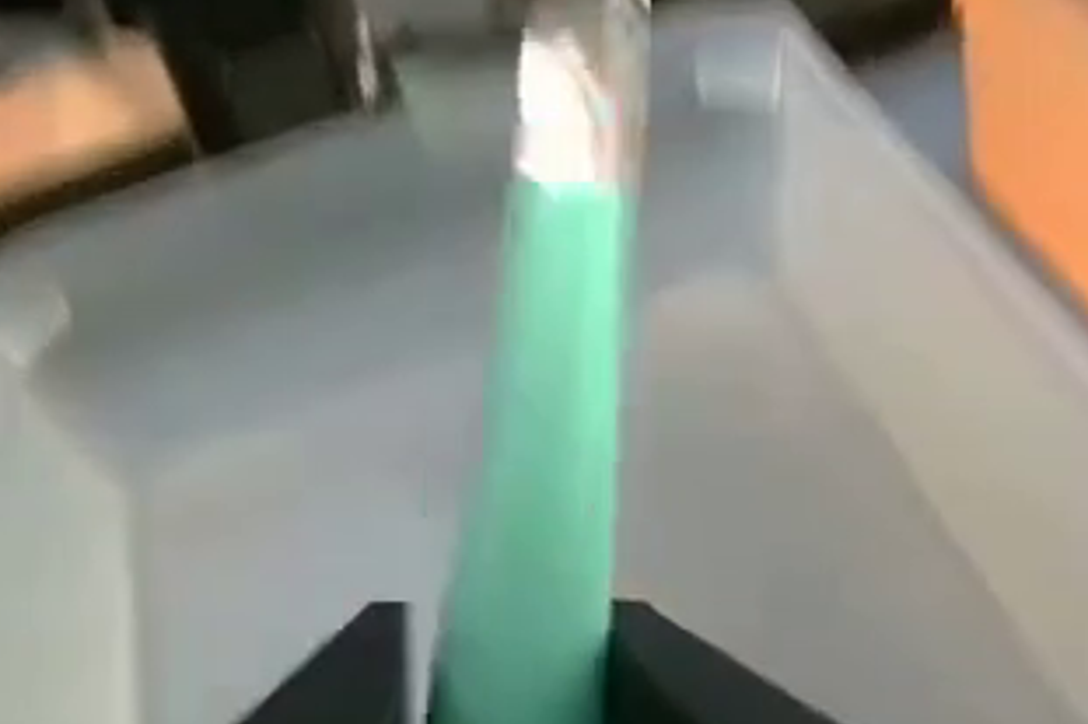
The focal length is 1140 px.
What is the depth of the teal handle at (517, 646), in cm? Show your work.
Physical size ≈ 1.4 cm
Endpoints: (438, 642), (603, 651)
Apparent size = √((603 − 438)² + (651 − 642)²) = 165 px
Distance = focal length × physical size / apparent size = 1140 × 1.4 / 165 = 9.7 cm
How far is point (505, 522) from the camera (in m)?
0.10
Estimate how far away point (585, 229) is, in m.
0.12
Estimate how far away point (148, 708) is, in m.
0.24
